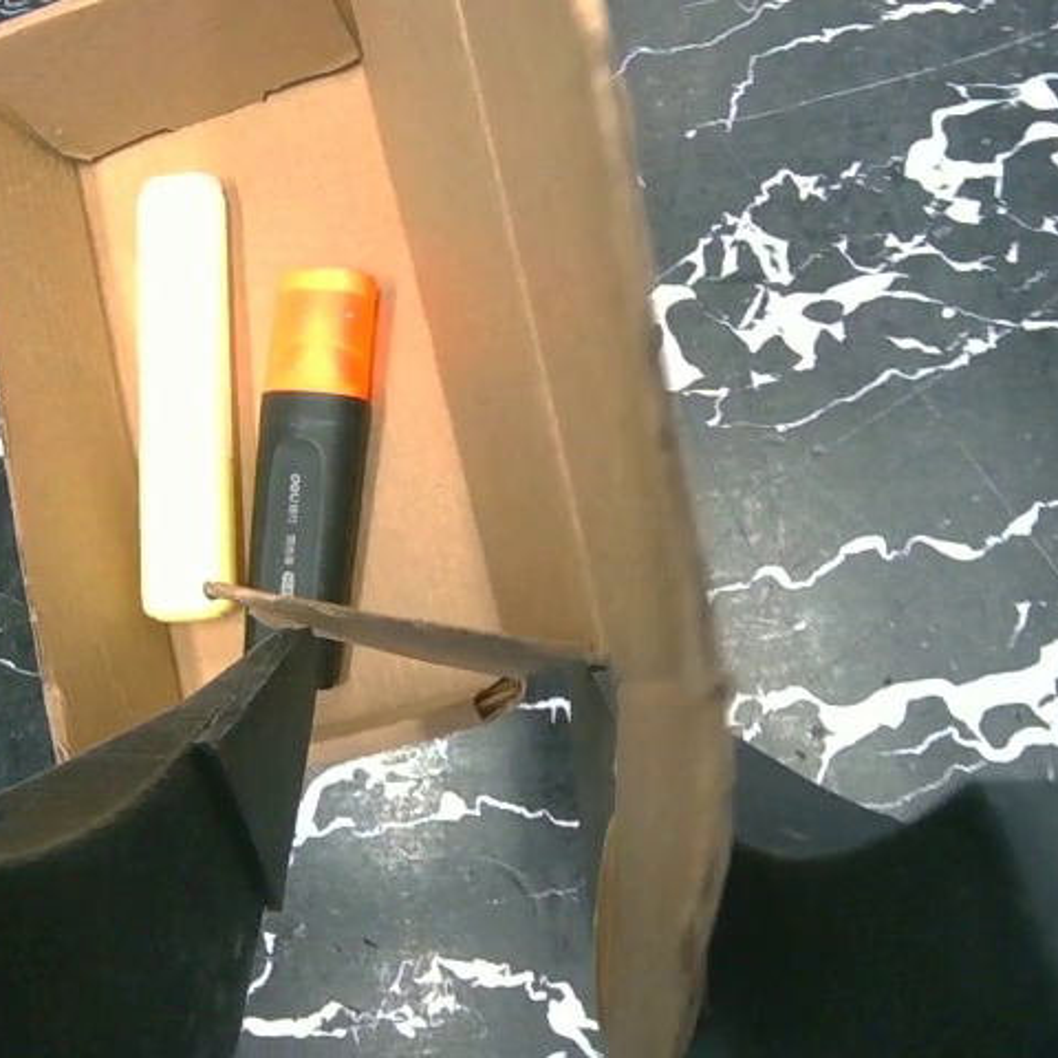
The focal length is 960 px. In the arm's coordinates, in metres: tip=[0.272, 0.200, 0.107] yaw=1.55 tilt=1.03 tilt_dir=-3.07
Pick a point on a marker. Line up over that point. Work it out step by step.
Marker: pixel (318, 375)
Going straight down, the gripper lands at: (508, 661)
Offset right in the image ≈ -0.043 m
Offset up in the image ≈ 0.069 m
Image right, in the arm's axes = (cos(yaw), sin(yaw)) = (cos(1.55), sin(1.55)) = (0.021, 1.000)
Image up, in the arm's axes = (-sin(yaw), cos(yaw)) = (-1.000, 0.021)
Move = offset right * image right + offset up * image up = -0.043 * (0.021, 1.000) + 0.069 * (-1.000, 0.021) = (-0.070, -0.042) m
Goal = tip + move = (0.272, 0.200) + (-0.070, -0.042) = (0.202, 0.158) m
Length of the move = sqrt((-0.070)^2 + (-0.042)^2) = 0.082 m
Already lined up (within 0.02 m)? 0.082 >= 0.02, so no
